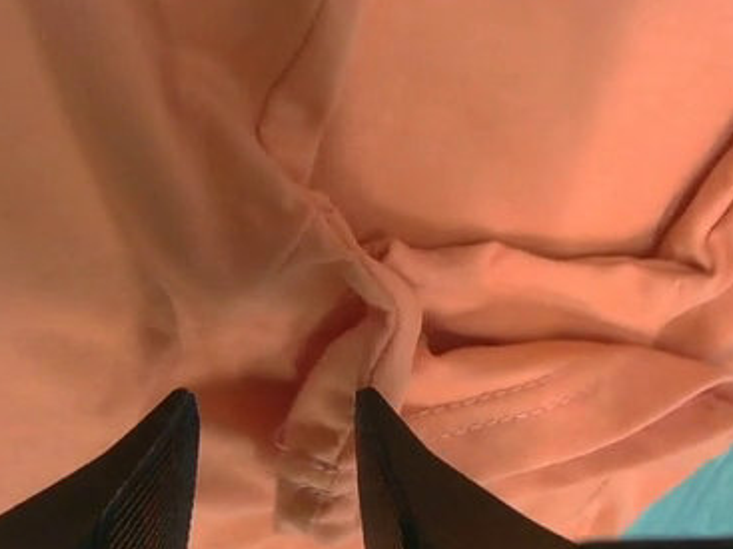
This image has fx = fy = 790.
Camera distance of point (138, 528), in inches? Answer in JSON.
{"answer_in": 3.6}
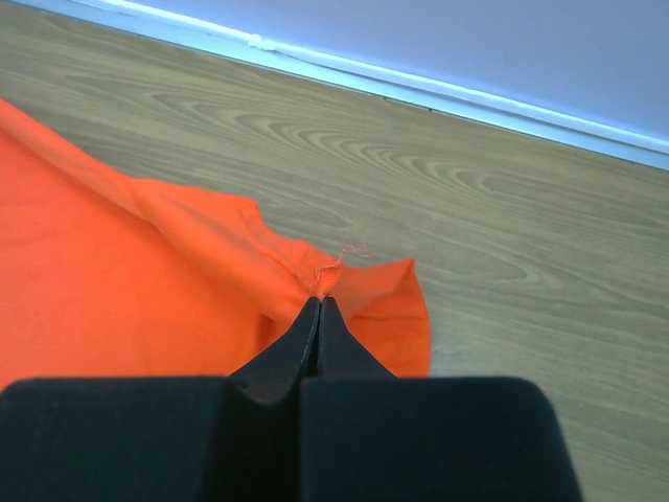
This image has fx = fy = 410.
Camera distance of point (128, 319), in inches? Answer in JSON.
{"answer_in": 12.5}
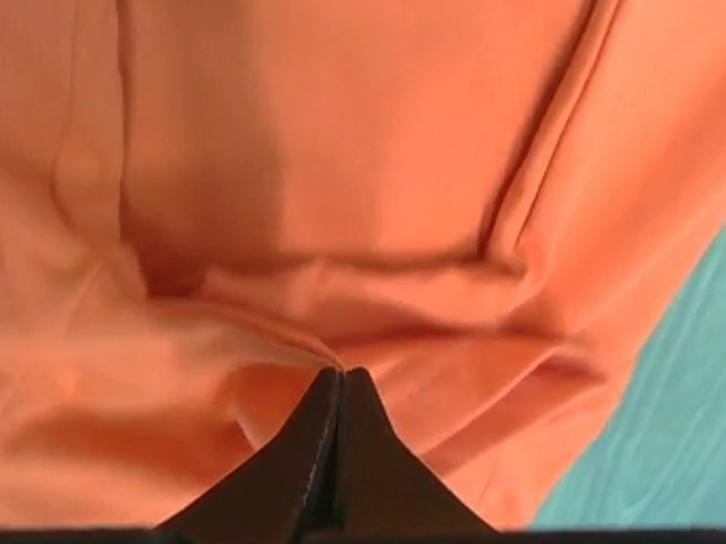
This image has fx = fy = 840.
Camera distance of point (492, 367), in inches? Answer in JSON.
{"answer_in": 8.9}
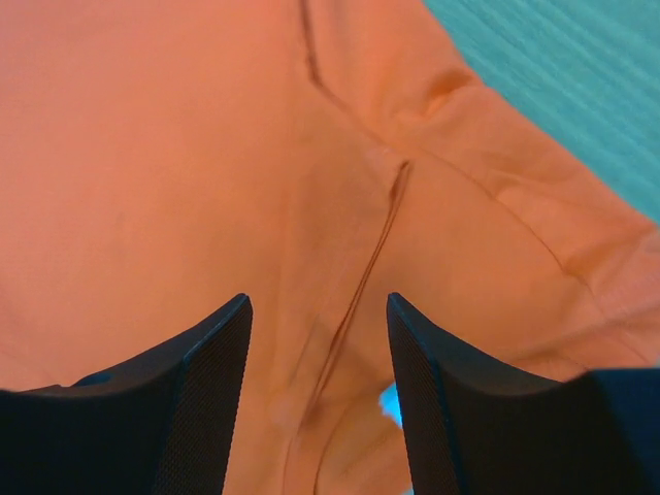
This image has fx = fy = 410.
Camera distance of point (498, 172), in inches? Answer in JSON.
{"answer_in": 8.2}
